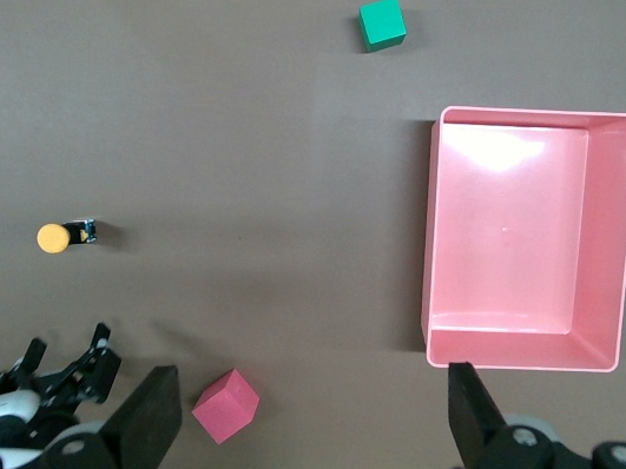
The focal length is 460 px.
The span of the green cube located at <382, 22> from edge to edge is 5.3cm.
As the crow flies, the pink bin located at <532, 187> to the green cube located at <382, 22> is 30.7cm.
